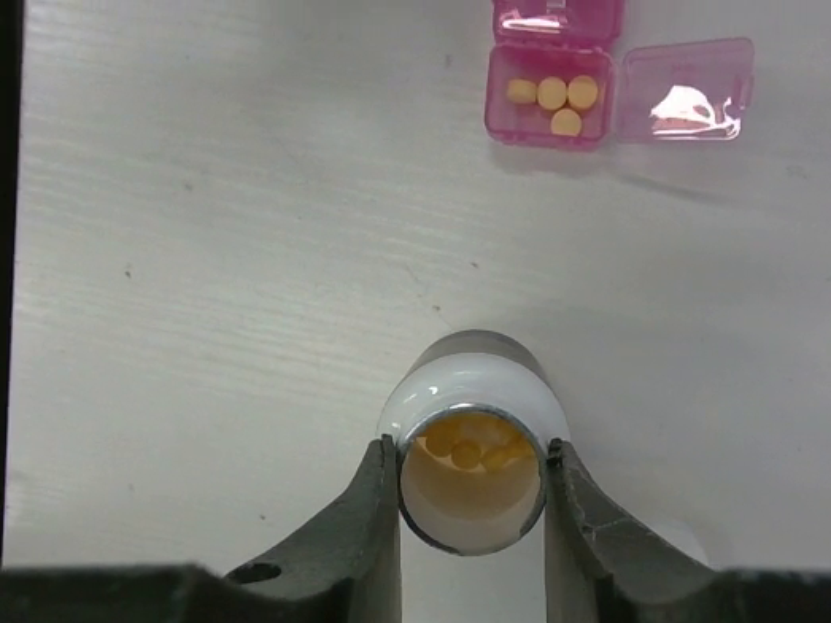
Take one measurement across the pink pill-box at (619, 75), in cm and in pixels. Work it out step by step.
Actual size ≈ 8.0 cm
Edge pixels: (488, 75), (752, 75)
Apparent size = 752 - 488 = 264 px
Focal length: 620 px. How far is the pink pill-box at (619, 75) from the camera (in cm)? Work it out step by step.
Distance from the camera = focal length × actual size / apparent size = 620 × 8.0 / 264 = 18.8 cm
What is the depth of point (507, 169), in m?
0.22
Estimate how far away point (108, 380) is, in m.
0.24
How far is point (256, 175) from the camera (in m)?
0.22
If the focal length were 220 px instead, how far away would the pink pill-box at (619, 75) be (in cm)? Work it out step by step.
Distance from the camera = focal length × actual size / apparent size = 220 × 8.0 / 264 = 6.7 cm
